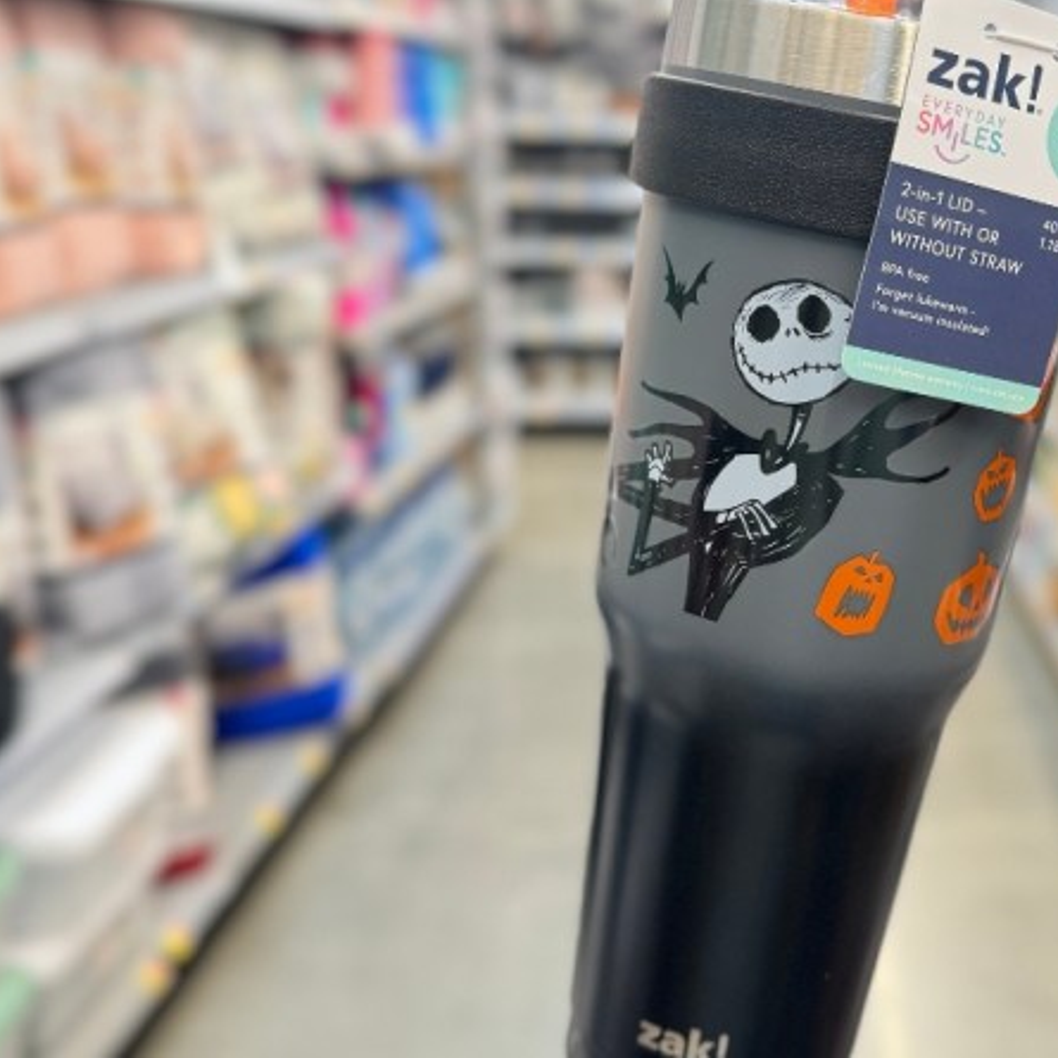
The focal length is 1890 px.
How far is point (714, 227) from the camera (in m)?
0.426
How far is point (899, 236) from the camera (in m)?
0.408
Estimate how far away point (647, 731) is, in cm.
46.4
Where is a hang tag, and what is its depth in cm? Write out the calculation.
Pixel: (987, 200)
Edges: (940, 395), (1035, 10)
Apparent size = sqrt((1035 - 940)^2 + (395 - 10)^2) = 397 px
True size: about 8.6 cm
Depth = focal length * true size / apparent size = 1890 * 8.6 / 397 = 40.9 cm
